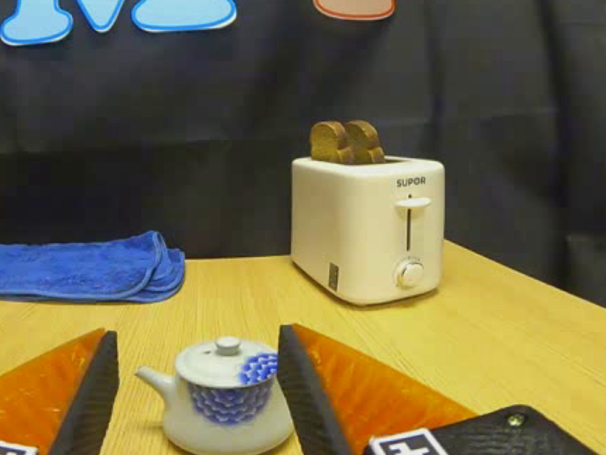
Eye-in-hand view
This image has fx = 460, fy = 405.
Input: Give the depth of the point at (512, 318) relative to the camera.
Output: 419 mm.
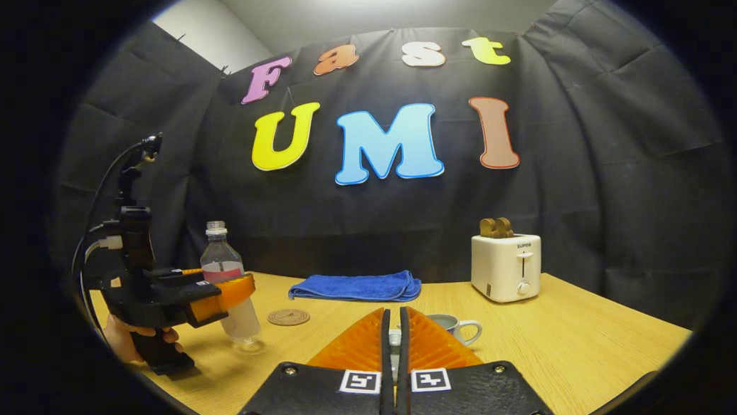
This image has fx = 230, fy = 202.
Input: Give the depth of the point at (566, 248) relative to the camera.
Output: 509 mm.
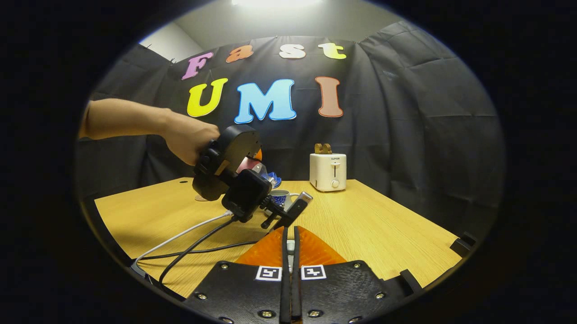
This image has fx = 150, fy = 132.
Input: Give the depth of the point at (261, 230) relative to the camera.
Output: 265 mm.
